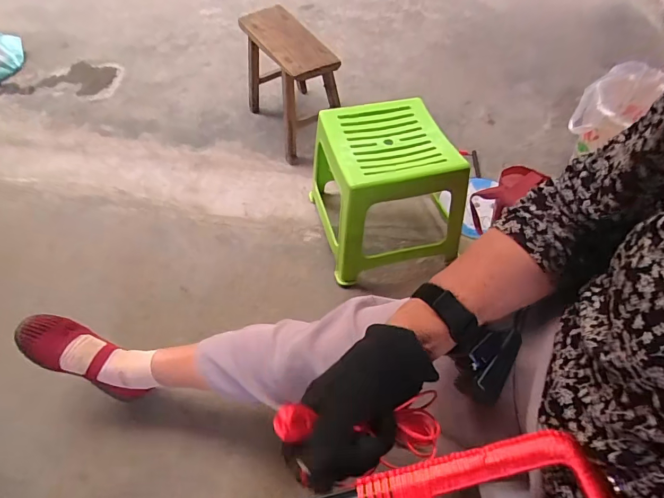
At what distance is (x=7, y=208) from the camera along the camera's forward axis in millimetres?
1085

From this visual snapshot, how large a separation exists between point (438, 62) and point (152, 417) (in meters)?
1.382

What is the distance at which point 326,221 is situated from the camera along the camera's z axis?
38.94 inches

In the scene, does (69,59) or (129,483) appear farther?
(69,59)

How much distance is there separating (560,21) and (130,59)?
5.321 ft

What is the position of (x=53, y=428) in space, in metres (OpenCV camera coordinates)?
(-0.528, 0.341, 0.765)

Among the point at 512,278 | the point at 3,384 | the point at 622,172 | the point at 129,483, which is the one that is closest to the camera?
the point at 622,172

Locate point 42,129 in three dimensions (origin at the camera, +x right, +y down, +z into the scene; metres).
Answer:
(-0.925, -0.384, 1.291)

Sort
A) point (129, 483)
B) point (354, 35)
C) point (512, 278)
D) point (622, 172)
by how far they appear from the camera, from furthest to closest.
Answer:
point (354, 35) → point (129, 483) → point (512, 278) → point (622, 172)

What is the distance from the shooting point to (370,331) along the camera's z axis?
353mm

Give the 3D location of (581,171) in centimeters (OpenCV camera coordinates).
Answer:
(21.4, -6.6, 34.7)

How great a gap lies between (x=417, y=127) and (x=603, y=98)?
1.769ft

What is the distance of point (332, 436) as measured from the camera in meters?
0.309

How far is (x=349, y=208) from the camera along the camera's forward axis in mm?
785

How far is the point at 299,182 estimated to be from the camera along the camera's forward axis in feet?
3.842

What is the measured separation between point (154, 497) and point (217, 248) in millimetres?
529

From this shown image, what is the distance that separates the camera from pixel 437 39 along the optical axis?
1.496m

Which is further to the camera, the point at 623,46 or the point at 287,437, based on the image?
the point at 623,46

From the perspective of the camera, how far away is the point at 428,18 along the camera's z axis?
161.3 cm

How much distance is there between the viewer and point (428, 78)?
4.541 ft

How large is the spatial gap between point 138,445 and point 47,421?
195mm

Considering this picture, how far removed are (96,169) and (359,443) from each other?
3.970ft
